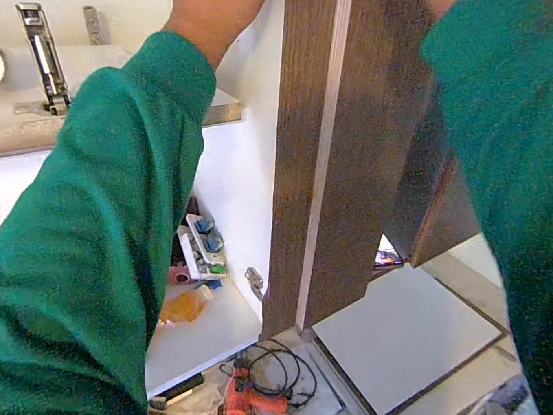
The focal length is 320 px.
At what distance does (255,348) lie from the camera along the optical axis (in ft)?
3.784

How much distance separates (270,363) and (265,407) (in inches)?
5.48

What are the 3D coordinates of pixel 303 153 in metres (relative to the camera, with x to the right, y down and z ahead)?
(0.033, -0.068, 0.402)

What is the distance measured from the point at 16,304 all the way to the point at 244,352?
1.065m

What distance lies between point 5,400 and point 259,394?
3.461 feet

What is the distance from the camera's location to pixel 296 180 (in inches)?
16.56

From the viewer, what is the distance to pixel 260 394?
3.500 feet

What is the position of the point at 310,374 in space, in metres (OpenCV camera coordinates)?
(0.118, 0.579, 1.120)

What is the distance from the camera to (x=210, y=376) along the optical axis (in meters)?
1.092

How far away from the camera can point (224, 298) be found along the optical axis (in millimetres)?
646

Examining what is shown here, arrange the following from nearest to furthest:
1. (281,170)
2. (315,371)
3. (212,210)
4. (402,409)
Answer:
(281,170) < (212,210) < (402,409) < (315,371)

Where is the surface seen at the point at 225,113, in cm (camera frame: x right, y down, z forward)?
(-5.7, -10.5, 36.1)

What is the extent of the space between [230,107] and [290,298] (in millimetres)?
335

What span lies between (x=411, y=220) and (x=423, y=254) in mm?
78

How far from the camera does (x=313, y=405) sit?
105.7 cm

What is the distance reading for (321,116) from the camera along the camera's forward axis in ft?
1.258

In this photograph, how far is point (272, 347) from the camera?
118.2 centimetres

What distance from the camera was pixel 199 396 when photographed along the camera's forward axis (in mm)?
1050

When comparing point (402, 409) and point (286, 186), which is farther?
point (402, 409)

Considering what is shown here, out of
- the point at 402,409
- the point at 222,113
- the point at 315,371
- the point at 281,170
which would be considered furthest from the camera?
the point at 315,371

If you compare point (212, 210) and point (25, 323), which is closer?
point (25, 323)

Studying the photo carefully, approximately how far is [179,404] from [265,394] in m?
0.277

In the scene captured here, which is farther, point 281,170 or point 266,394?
point 266,394
